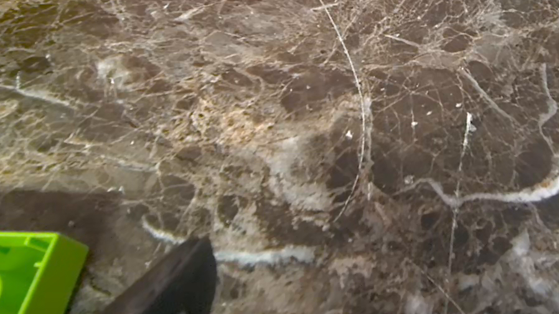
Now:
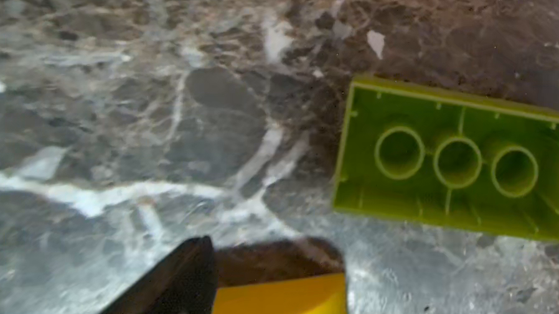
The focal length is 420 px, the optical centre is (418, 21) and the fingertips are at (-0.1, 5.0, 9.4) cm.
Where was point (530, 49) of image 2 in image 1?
[91, 196]
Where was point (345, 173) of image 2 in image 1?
out of view
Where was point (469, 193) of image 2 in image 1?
out of view
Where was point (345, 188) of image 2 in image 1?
out of view
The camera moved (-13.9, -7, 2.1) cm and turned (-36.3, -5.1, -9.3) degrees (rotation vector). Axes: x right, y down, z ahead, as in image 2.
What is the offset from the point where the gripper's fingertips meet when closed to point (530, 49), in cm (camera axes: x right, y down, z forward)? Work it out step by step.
Match in image 1: (91, 196)
Lens distortion: small
Corrected for the turn = (91, 196) rotated by (36.3, 5.1, 9.3) degrees = (151, -131)
Disparity in x = 151 - 530 = -379 px
Pixels from centre = 151 - 418 = -267 px
Depth = (focal length * move right - pixels from centre * move ahead) / disparity = (420 * (-13.9) - (-267) * 2.1) / (-379) = (-5838 - (-560.7)) / (-379) = -5277.3 / (-379) = 13.9 cm
Right of the camera = (x - centre x) * depth / focal length = (530 - 418) * 13.9 / 420 = 3.7 cm
Down from the camera = (y - centre y) * depth / focal length = (49 - 21) * 13.9 / 420 = 0.9 cm
From the fingertips = (right, down, depth) - fingertips = (3.7, 0.9, 13.9) - (-0.1, 5.0, 9.4) = (3.8, -4.1, 4.5) cm
Would closing now pinch that exact spot? no
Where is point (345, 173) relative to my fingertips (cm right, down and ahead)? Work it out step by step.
Match in image 1: out of view, so can't triangulate
Depth by eye ≈ 11.7 cm
Right of the camera ≈ -2.0 cm
Down from the camera ≈ 3.9 cm
From the fingertips = (right, down, depth) - fingertips = (-2.0, 3.9, 11.7) - (-0.1, 5.0, 9.4) = (-1.9, -1.1, 2.3) cm
Would closing now pinch that exact spot? no
